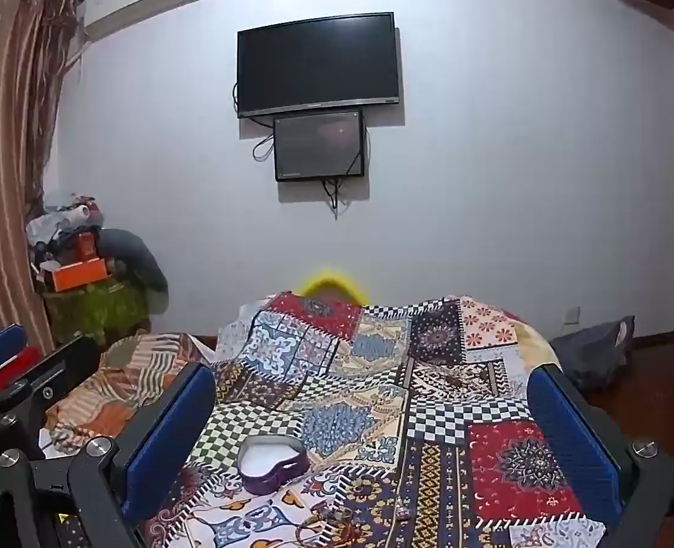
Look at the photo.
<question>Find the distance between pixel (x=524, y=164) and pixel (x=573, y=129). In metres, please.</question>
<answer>About 0.327 m</answer>
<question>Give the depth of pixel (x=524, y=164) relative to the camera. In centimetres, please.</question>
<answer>About 147.0 cm</answer>
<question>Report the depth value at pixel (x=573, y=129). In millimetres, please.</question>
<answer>About 1384 mm</answer>
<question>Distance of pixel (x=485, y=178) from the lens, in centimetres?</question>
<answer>About 151.8 cm</answer>
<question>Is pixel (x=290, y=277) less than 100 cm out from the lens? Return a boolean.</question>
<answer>False</answer>
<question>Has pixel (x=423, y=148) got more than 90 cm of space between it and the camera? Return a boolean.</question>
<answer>True</answer>
